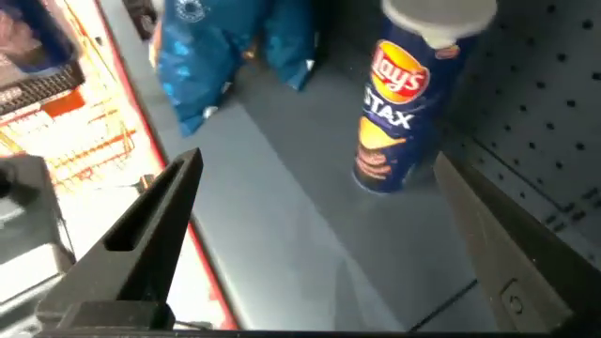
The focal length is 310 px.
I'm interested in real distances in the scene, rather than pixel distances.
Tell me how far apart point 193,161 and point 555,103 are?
28.3 cm

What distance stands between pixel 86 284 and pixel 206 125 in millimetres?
393

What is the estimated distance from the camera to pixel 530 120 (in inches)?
10.69

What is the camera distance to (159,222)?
84mm

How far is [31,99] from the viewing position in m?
0.63

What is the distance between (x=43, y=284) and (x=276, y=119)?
0.38 metres

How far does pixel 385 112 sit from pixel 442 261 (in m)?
0.17

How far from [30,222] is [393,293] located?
513 mm

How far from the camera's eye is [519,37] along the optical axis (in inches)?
9.70

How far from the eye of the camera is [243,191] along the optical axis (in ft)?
1.23

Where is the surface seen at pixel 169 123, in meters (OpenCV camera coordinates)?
(-0.190, -0.064, 0.447)

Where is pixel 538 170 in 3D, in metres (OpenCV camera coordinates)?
(0.222, 0.003, 0.286)

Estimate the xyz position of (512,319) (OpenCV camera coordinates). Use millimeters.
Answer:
(54, 39, 79)

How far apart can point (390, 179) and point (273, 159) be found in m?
0.15

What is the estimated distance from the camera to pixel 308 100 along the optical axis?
1.508 feet

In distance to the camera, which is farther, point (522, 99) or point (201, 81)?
point (201, 81)

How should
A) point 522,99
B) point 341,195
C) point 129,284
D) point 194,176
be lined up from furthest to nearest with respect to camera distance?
point 341,195
point 522,99
point 194,176
point 129,284

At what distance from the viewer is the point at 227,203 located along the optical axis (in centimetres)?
36.6

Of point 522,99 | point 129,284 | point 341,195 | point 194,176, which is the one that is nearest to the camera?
point 129,284

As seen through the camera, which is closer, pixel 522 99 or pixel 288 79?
pixel 522 99

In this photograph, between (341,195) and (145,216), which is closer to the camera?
(145,216)

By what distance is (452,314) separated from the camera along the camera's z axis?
0.29 metres

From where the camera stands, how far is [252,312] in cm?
29.4
